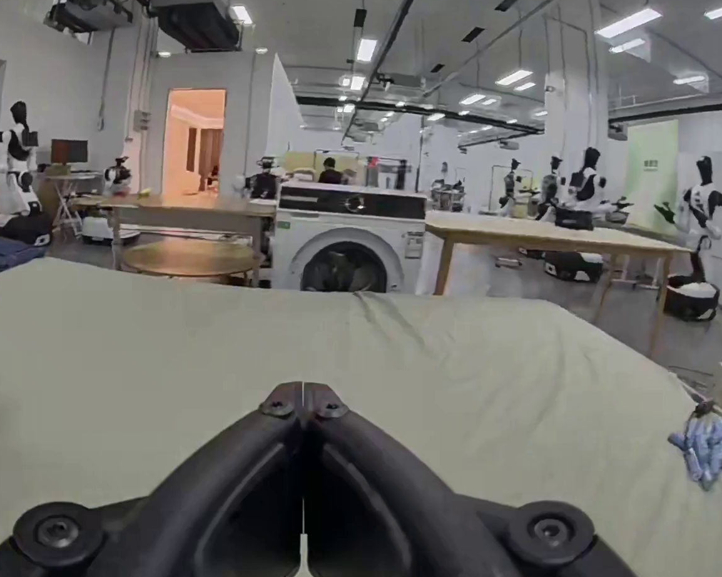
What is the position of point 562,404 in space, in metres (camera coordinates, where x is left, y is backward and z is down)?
(-0.336, -0.524, 0.200)

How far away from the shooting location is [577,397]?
540mm

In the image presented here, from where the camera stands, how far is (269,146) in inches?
235.63

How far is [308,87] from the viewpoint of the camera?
25.440 ft

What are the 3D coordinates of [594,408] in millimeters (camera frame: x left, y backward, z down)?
(-394, -507, 212)

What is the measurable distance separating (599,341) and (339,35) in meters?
9.163

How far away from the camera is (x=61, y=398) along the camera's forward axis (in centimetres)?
35.3

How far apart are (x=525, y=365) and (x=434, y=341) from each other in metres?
0.191

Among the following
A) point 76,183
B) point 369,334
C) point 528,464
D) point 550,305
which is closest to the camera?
point 528,464

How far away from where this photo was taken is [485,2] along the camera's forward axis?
597.3 centimetres

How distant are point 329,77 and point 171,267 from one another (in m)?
8.067

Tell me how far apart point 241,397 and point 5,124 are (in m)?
5.271

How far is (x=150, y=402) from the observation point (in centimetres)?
41.3

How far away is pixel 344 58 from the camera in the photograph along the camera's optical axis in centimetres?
758.9

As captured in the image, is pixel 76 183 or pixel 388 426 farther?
pixel 76 183

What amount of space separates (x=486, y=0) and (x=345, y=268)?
815.1 cm

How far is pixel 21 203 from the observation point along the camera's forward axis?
2.334m

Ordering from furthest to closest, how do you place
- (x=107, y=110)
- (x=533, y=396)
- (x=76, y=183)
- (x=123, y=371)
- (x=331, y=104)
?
1. (x=331, y=104)
2. (x=107, y=110)
3. (x=76, y=183)
4. (x=533, y=396)
5. (x=123, y=371)

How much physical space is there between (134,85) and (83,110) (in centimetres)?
99.5

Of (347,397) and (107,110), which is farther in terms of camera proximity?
(107,110)

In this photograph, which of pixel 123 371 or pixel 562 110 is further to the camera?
pixel 562 110

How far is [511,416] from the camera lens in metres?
0.497

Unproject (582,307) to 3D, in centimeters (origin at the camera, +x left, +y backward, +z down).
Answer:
(-211.0, -302.8, 25.4)
